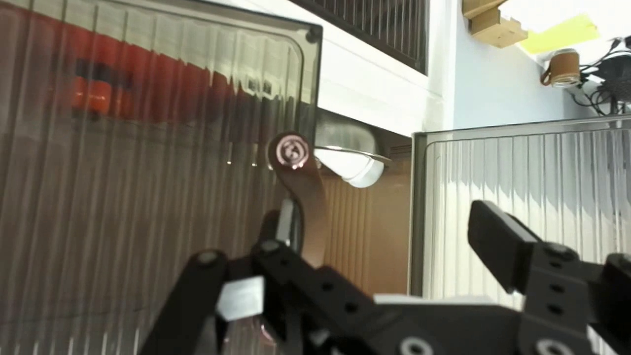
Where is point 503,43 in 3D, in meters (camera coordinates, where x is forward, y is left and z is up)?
(1.138, -0.585, 0.425)

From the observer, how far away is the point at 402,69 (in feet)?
1.145

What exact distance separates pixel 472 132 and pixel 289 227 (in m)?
0.269

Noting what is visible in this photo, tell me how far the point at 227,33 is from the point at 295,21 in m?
0.058

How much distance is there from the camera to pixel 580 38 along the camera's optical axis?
1184 millimetres

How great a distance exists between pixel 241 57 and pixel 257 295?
197 millimetres

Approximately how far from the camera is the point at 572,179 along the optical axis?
294 mm

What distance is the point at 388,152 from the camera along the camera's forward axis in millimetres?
370

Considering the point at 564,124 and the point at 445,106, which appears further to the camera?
the point at 445,106

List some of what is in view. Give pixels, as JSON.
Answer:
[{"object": "strap handle", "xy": [312, 202]}]

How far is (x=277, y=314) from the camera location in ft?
0.384

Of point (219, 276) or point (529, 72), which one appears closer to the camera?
point (219, 276)

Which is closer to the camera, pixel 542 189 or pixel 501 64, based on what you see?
pixel 542 189

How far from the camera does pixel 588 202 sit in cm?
28.5

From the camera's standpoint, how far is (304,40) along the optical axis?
0.926 ft

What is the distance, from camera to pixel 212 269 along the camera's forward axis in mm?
105

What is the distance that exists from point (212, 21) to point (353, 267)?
32.5 cm

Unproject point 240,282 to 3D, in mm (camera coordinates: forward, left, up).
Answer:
(111, 24, -32)
